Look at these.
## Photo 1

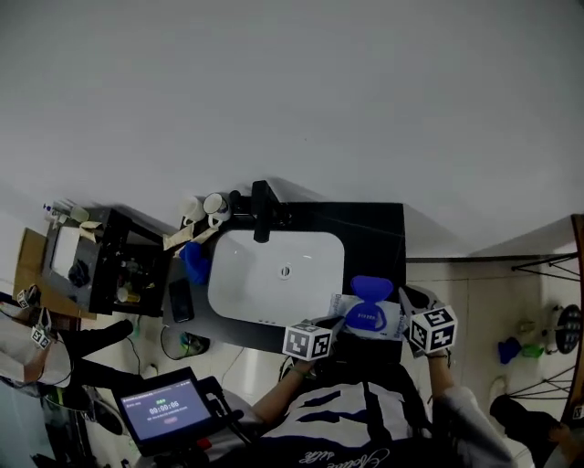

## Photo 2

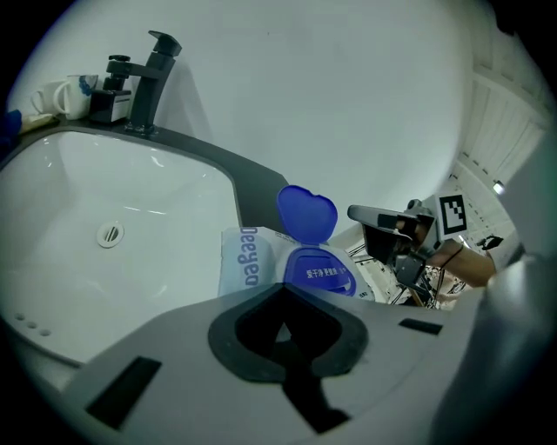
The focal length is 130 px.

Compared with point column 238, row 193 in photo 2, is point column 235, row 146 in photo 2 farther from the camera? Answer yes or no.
Yes.
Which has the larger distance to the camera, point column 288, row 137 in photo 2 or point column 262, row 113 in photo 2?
Point column 288, row 137 in photo 2.
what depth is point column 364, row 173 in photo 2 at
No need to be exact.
Roughly 23 inches.
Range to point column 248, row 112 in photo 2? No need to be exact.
Roughly 10 inches.
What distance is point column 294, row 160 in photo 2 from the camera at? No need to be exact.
Roughly 16 inches.
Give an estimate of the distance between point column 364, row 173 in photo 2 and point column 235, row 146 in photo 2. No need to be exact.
Roughly 24 inches.
